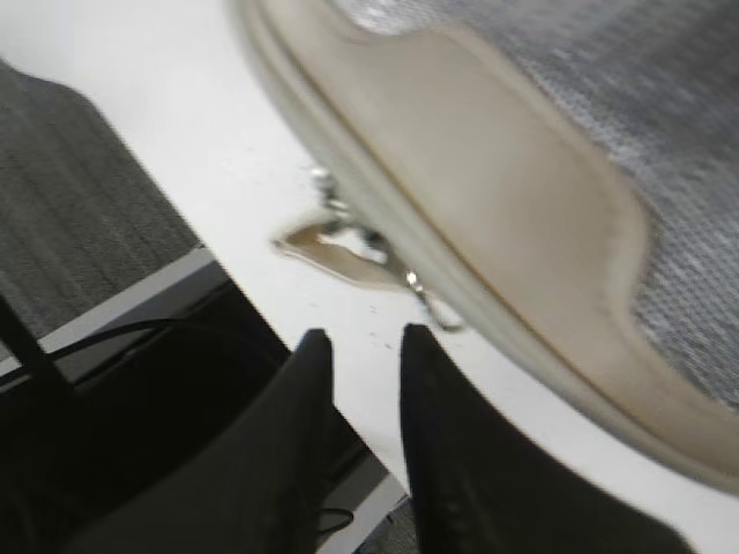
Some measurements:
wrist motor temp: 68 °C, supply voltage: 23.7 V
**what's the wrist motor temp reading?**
68 °C

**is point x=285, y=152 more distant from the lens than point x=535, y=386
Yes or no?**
yes

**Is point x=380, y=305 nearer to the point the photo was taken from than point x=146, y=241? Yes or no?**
yes

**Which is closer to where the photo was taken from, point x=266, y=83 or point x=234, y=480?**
point x=234, y=480

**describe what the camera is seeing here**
A blurry close-up of a beige and grey fabric item, likely a bag, with a metal clasp and tan strap piece on a white surface, with dark gripper fingers at the bottom.

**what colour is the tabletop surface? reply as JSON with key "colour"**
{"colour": "white"}

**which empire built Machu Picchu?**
The Inca Empire built Machu Picchu.

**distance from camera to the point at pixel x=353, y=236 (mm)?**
approximately 245 millimetres

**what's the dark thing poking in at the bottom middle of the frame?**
the gripper's fingers

